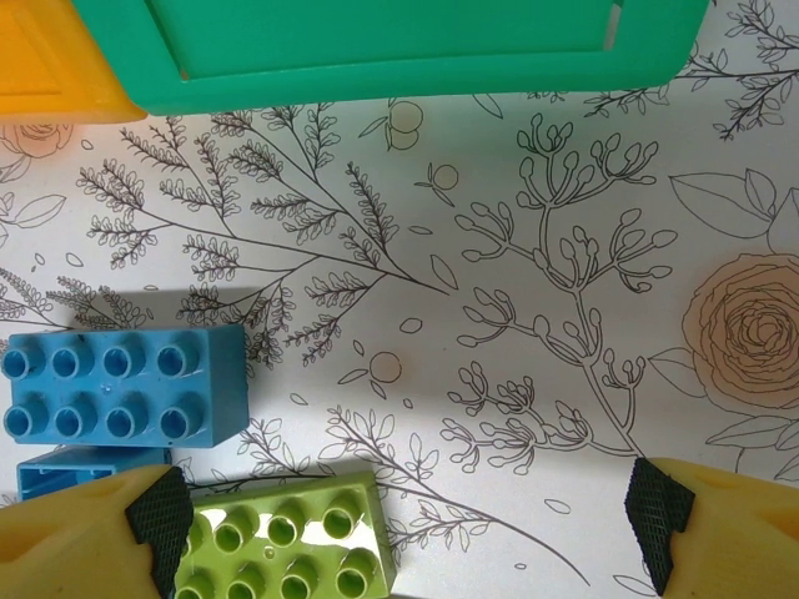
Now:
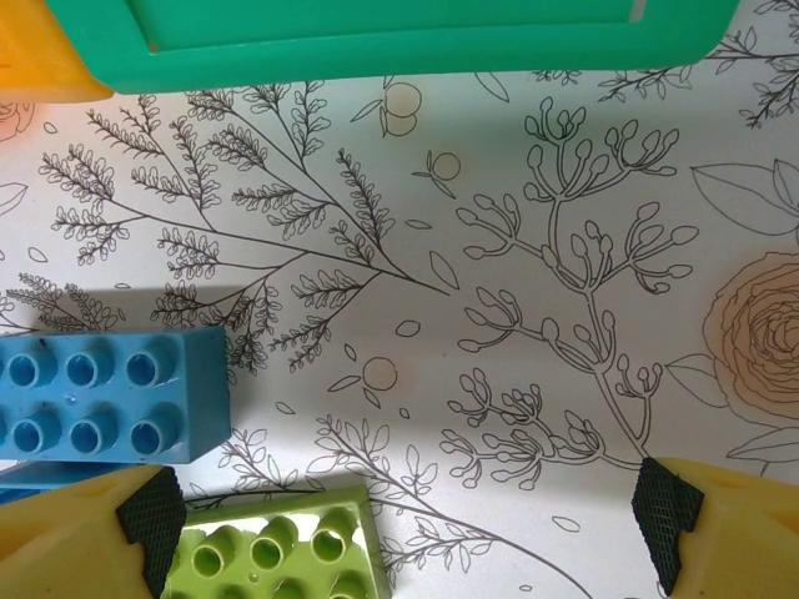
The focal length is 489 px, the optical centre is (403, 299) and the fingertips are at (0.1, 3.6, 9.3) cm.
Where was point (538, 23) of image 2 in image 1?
[524, 52]
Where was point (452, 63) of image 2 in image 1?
[449, 87]
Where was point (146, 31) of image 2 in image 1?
[179, 63]
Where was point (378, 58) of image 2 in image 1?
[383, 83]
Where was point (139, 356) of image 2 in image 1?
[168, 349]
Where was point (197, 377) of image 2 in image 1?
[219, 370]
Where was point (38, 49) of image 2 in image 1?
[84, 78]
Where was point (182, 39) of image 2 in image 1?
[210, 69]
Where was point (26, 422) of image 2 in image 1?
[67, 409]
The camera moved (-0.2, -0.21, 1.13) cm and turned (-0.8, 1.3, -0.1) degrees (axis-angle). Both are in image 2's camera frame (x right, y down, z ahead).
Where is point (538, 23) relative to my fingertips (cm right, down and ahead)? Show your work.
In image 1: (524, 52)
Lens distortion: small
With the camera's turn undone = (524, 52) rotated by (0.8, -1.3, 0.1) degrees = (514, 45)
Parallax in x = 514 - 538 = -24 px
Pixels from centre = 514 - 403 = 111 px
Depth = (focal length * move right - pixels from centre * move ahead) / parallax = (489 * (-0.2) - 111 * 1.13) / (-24) = (-97.8 - 125.43) / (-24) = -223.23 / (-24) = 9.3 cm
Right of the camera = (x - centre x) * depth / focal length = (538 - 403) * 9.3 / 489 = 2.6 cm
Down from the camera = (y - centre y) * depth / focal length = (23 - 299) * 9.3 / 489 = -5.2 cm
From the fingertips = (right, down, depth) - fingertips = (2.6, -5.2, 9.3) - (0.1, 3.6, 9.3) = (2.5, -8.8, 0.0) cm
Between the fingers? no
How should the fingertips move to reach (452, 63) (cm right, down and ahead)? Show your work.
In image 1: (449, 87)
Lens distortion: small
With the camera's turn undone = (449, 87) rotated by (0.8, -1.3, 0.1) degrees = (438, 79)
Parallax in y = 79 - 63 = 16 px
Pixels from centre = 79 - 299 = -220 px
Depth = (focal length * move down - pixels from centre * move ahead) / parallax = (489 * (-0.21) - (-220) * 1.13) / 16 = (-102.69 - (-248.6)) / 16 = 145.91 / 16 = 9.1 cm
Right of the camera = (x - centre x) * depth / focal length = (452 - 403) * 9.1 / 489 = 0.9 cm
Down from the camera = (y - centre y) * depth / focal length = (63 - 299) * 9.1 / 489 = -4.4 cm
From the fingertips = (right, down, depth) - fingertips = (0.9, -4.4, 9.1) - (0.1, 3.6, 9.3) = (0.8, -8.0, -0.2) cm
Between the fingers? no
